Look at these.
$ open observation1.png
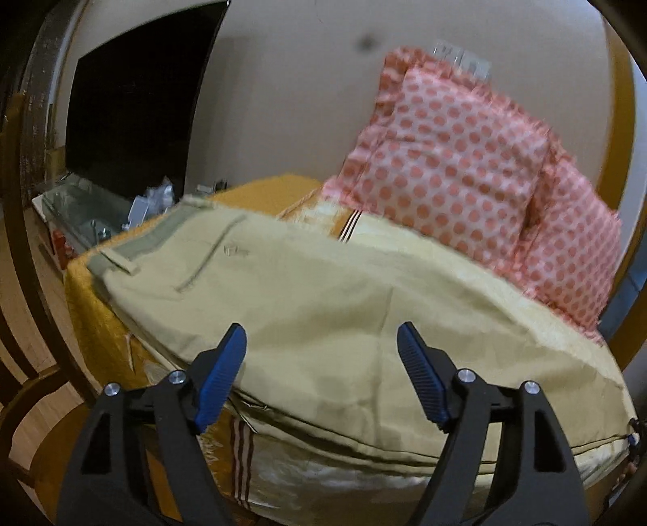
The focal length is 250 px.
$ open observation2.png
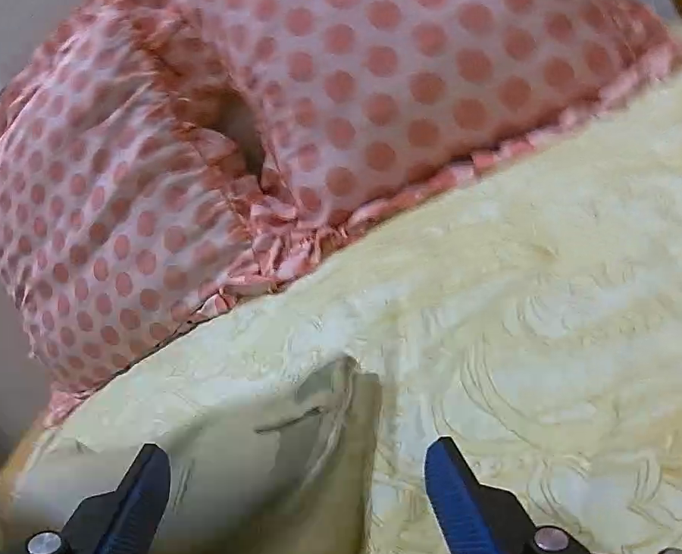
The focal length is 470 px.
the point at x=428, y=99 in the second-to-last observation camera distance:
42.6 cm
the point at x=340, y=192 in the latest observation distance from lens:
42.2 cm
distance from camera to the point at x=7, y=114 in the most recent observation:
52.4 cm
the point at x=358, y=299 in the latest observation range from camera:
31.9 cm
